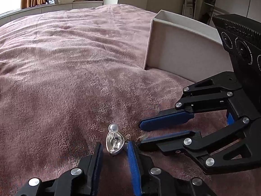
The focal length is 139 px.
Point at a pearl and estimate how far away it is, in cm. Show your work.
Position in the image: (115, 143)
Edge pixels: (115, 123), (115, 154)
Size in the image = 154 - 123 = 31 px
Real size ~ 2.9 cm
Distance from the camera = focal length * real size / size in the image = 139 * 2.9 / 31 = 13.0 cm
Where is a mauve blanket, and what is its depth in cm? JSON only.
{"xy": [43, 90], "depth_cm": 15.5}
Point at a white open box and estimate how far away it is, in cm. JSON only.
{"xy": [179, 50], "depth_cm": 20.2}
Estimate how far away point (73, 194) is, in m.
0.06
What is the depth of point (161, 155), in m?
0.13
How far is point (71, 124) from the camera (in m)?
0.13
